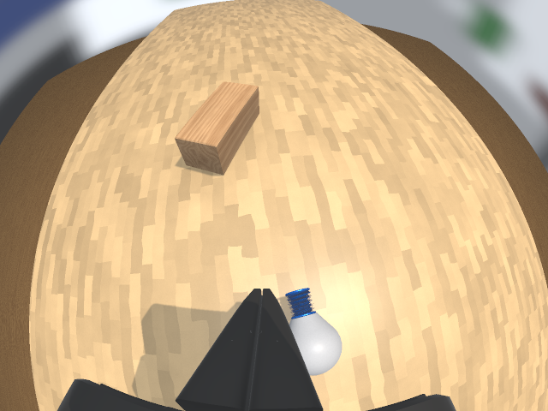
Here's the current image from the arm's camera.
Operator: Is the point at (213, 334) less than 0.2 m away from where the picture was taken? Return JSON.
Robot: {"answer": true}
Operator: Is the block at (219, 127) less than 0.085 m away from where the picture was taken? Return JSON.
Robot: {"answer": false}
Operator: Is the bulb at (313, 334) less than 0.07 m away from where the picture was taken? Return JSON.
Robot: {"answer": false}
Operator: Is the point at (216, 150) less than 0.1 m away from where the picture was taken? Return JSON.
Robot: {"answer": false}
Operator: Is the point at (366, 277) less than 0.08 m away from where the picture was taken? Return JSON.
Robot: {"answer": false}
